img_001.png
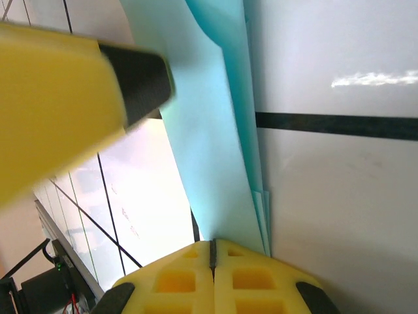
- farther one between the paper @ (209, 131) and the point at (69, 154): The paper @ (209, 131)
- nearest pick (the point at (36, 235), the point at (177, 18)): The point at (177, 18)
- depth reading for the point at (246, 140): 2.7 in
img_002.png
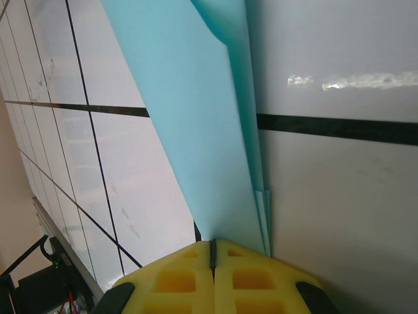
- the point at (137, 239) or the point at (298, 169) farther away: The point at (137, 239)
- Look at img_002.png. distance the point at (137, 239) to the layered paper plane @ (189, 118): 4.3 in
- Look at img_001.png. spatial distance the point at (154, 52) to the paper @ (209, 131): 1.1 in
